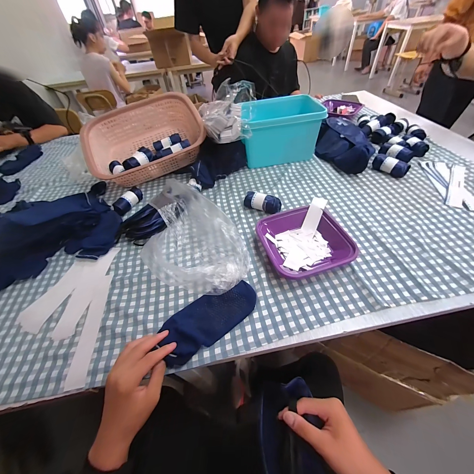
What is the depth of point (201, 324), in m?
0.387
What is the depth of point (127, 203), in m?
0.619
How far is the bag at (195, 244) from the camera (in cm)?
52.2
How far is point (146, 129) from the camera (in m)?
0.664
